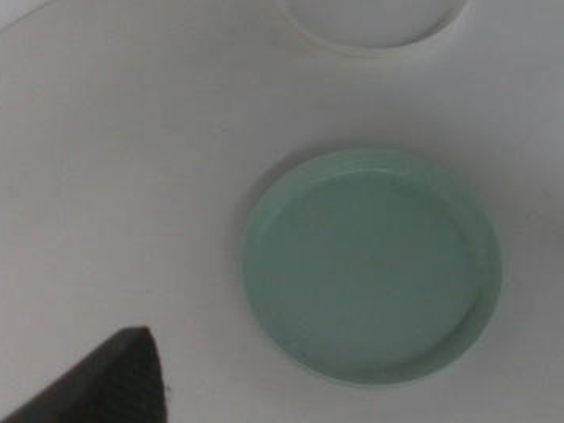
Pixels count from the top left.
Prompt: Which has more distance from the camera: pixel column 414, row 382 or pixel column 333, row 238?
Response: pixel column 333, row 238

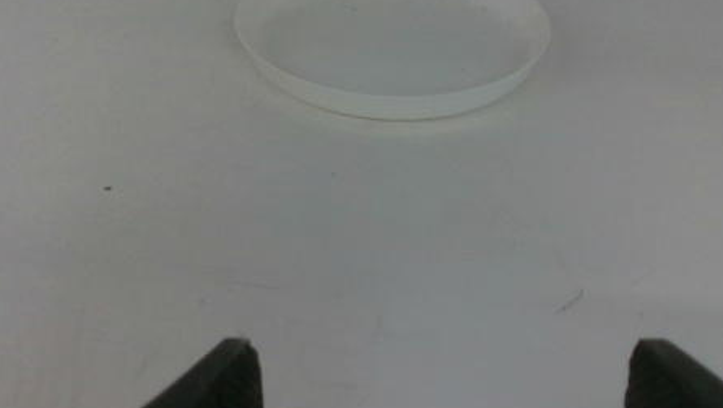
Prompt: Which has more distance from the camera: pixel column 129, row 8 or pixel column 603, row 93?
Response: pixel column 129, row 8

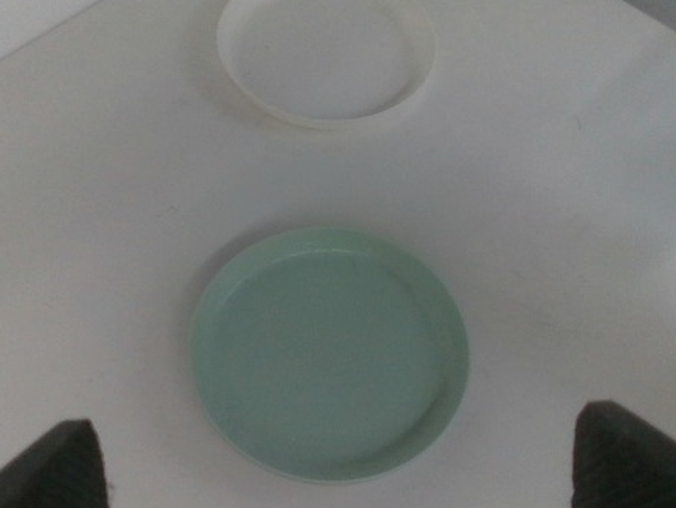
Prompt: Which has more distance from the camera: pixel column 87, row 183 or pixel column 55, row 437?
Response: pixel column 87, row 183

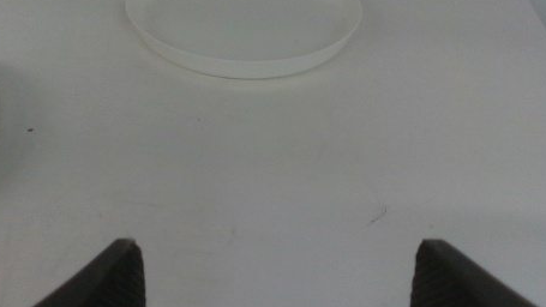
Prompt: Which has more distance from the camera: pixel column 510, row 29 or pixel column 232, row 172?
Response: pixel column 510, row 29

